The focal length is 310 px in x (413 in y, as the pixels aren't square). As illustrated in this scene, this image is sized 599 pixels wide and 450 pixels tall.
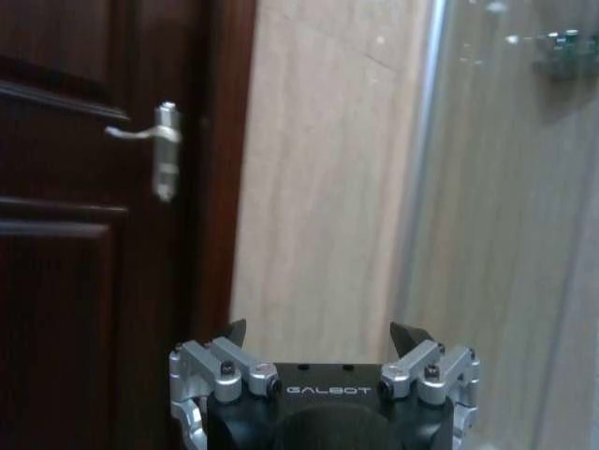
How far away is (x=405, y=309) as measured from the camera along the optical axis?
0.91 m

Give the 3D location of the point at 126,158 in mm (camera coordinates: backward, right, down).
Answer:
(-611, -356, -106)

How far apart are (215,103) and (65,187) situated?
12.00 inches

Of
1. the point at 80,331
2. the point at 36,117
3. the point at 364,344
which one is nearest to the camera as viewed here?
the point at 36,117

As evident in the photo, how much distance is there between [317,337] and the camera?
751mm

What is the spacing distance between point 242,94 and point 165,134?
17.9 centimetres

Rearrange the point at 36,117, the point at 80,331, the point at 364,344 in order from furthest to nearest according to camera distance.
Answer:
the point at 364,344
the point at 80,331
the point at 36,117

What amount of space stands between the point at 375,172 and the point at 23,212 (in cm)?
73.3

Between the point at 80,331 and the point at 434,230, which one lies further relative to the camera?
the point at 434,230

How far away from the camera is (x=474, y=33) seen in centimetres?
86.1

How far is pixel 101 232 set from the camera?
1.988 feet

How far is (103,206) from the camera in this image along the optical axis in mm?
602

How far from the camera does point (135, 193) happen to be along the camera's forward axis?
2.055 ft

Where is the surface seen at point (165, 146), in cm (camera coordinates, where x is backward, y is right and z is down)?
(-62.5, -28.5, -12.7)

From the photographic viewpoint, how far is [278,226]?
0.67 metres

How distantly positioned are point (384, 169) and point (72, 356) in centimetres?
76.5

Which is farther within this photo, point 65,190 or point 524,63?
point 524,63

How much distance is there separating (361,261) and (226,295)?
1.184 feet

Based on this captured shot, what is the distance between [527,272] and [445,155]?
0.36 meters

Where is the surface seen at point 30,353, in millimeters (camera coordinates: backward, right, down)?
(-573, -516, 176)

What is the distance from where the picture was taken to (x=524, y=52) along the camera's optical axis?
0.88m

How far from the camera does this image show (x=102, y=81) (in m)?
0.57
